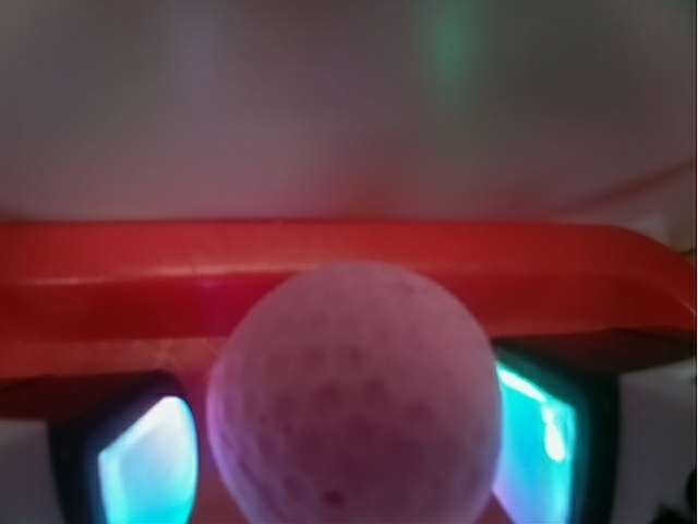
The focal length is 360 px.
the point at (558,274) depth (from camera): 6.9 cm
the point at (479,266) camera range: 6.7 cm
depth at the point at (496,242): 6.9 cm
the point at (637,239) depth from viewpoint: 7.6 cm
